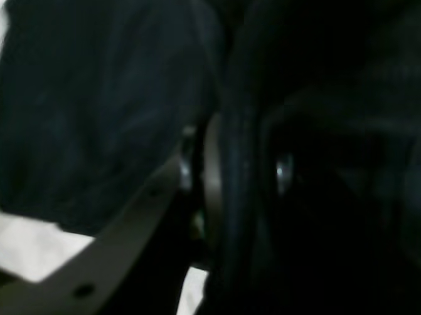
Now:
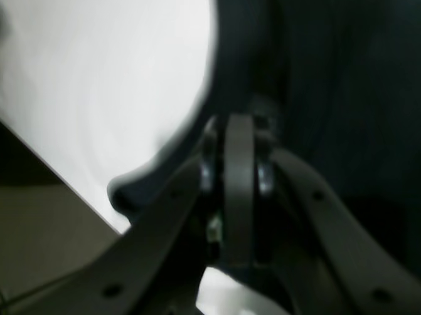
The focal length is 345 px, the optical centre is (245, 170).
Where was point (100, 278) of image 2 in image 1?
on the gripper
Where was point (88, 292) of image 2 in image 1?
on the gripper
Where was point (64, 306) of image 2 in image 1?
on the gripper
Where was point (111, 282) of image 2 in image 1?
on the gripper
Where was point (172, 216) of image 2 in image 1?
on the gripper
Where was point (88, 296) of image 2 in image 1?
on the gripper
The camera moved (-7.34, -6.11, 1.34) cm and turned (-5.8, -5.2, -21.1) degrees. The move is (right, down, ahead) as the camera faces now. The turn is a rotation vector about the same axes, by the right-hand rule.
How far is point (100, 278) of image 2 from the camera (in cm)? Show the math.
Match in image 1: it moves with the camera, so can't triangulate
Estimated depth ≈ 6.1 cm
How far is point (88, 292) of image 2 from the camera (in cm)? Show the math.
Match in image 1: it moves with the camera, so can't triangulate
Estimated depth ≈ 5.7 cm
